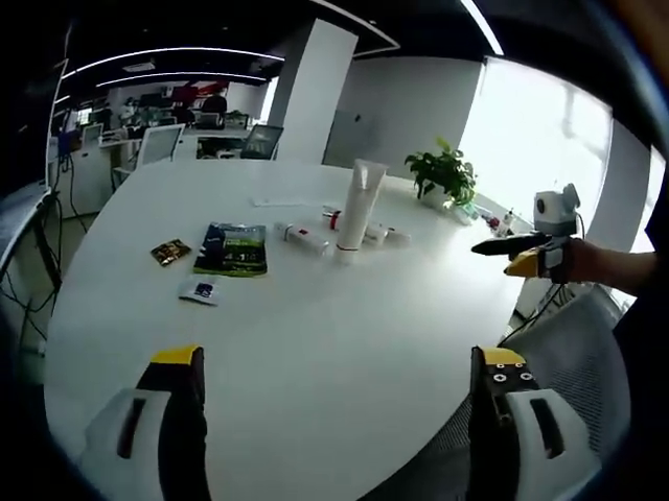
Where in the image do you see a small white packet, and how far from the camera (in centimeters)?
(200, 292), 25.0 centimeters

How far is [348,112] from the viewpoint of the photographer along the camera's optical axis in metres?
3.136

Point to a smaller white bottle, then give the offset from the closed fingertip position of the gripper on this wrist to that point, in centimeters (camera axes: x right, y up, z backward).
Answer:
(302, 237), offset (-6.3, 7.4, -27.3)

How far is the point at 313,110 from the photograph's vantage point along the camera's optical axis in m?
2.528

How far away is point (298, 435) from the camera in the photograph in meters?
0.144

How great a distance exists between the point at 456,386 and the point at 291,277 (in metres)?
0.290

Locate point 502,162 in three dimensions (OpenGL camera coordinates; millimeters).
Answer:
(1774, 956, -1773)

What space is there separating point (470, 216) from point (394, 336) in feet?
3.970

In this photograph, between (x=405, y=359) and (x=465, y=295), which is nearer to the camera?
(x=405, y=359)

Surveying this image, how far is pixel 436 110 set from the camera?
7.232 feet

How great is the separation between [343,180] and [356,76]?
11.330 feet

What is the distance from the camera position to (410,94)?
7.923 feet

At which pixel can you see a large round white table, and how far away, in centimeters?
(315,343), 24.3 centimeters

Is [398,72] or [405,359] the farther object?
[398,72]

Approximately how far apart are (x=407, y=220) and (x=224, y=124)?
123.13 inches

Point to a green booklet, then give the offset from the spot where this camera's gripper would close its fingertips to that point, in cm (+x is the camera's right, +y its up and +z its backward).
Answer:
[231,249], offset (-18.0, 5.1, -22.0)

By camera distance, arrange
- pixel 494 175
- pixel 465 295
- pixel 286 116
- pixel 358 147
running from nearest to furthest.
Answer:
pixel 465 295, pixel 494 175, pixel 286 116, pixel 358 147

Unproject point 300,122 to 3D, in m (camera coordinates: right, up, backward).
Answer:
(-0.512, 1.697, -2.558)

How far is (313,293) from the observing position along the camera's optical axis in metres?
0.315

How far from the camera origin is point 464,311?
0.363 metres

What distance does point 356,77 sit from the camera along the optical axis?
9.984ft

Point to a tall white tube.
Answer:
[358, 204]

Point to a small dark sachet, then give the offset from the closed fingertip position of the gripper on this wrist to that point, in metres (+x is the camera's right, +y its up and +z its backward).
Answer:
(170,251), offset (-0.281, 0.049, -0.169)
